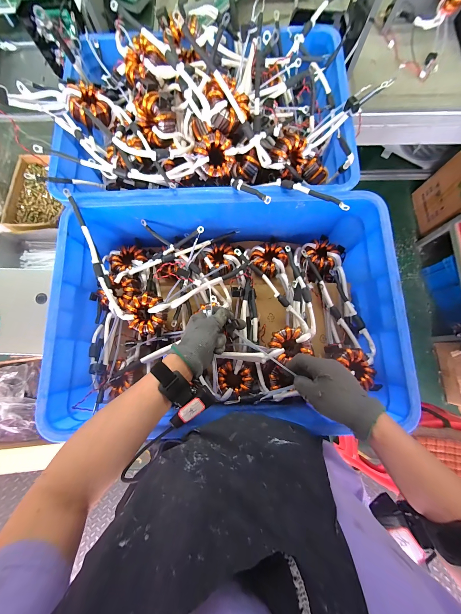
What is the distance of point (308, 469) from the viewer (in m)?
0.238

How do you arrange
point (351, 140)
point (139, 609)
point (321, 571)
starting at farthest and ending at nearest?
point (351, 140)
point (321, 571)
point (139, 609)

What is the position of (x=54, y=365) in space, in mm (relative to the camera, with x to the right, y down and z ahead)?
(-299, 99, 393)

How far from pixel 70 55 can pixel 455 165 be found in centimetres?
171.1

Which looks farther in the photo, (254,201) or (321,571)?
(254,201)

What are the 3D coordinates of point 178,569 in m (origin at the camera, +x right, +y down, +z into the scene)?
(-0.031, 0.155, 0.137)

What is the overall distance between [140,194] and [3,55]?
890 mm

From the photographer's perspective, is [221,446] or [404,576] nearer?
[404,576]

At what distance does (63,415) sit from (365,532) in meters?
0.453

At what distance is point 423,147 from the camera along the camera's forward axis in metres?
1.499

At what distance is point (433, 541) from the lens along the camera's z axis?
25.3cm

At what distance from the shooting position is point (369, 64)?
0.753 metres

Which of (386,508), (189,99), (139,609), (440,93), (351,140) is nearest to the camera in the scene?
(139,609)

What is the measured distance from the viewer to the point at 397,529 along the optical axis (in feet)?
0.868

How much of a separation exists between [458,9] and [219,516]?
4.626ft

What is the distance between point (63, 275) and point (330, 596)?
1.705 feet

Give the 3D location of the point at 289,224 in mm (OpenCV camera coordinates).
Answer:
(132, -184, 516)

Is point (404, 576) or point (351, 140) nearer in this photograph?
point (404, 576)

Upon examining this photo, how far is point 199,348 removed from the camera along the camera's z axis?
13.83 inches

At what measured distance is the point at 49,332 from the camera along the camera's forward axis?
0.397m

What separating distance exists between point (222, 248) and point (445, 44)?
1010 millimetres

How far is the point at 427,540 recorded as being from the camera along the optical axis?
257 mm

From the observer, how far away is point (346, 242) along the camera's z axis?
53.8 cm
